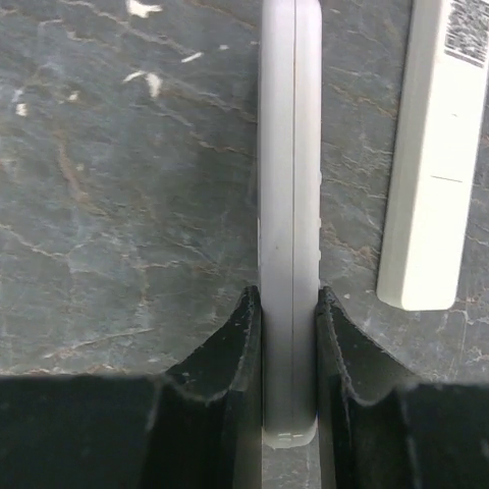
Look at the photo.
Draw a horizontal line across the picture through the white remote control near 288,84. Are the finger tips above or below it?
below

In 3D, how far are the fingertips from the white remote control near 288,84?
about 6.8cm

